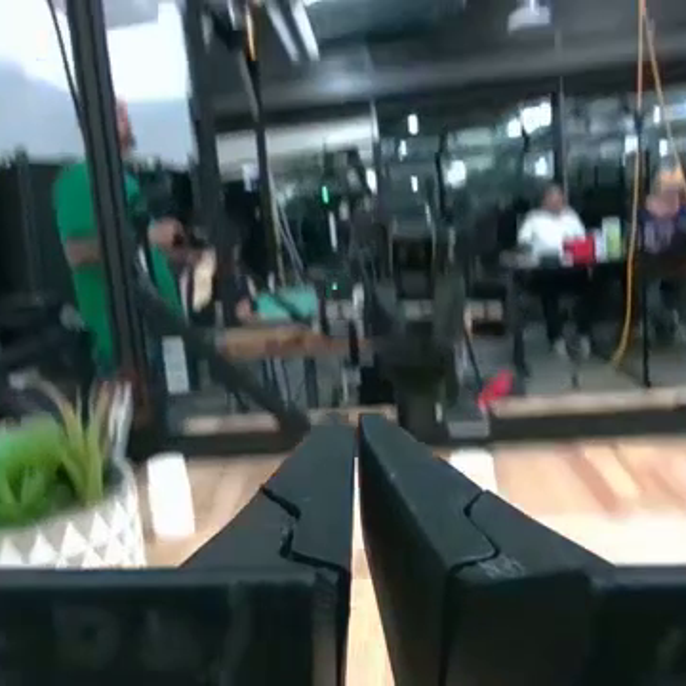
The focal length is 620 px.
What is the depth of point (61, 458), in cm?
39.3
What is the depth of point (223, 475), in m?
0.77
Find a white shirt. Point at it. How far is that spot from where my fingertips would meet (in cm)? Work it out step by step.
Where the fingertips would meet: pixel (368, 444), depth ≈ 10.9 cm
White shirt: pixel (549, 227), depth ≈ 421.8 cm
Ahead = object depth - fingertip depth = 421.8 - 10.9 = 410.9 cm
Right of the fingertips ≈ 164.2 cm
Down from the fingertips ≈ -77.7 cm
Distance = √(ahead² + right² + down²) = √(410.9² + 164.2² + (-77.7)²) = 449.3 cm
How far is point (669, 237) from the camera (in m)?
4.15
